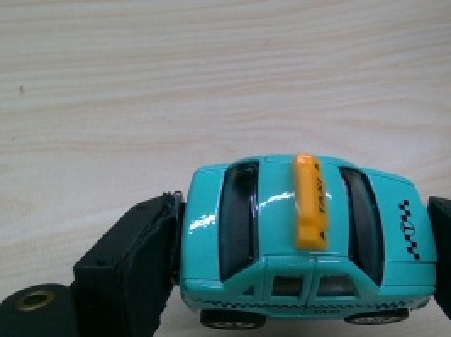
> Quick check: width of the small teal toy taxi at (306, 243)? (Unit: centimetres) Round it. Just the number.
4
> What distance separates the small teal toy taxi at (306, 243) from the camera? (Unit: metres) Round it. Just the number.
0.07
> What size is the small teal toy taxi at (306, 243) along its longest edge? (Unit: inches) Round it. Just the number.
2
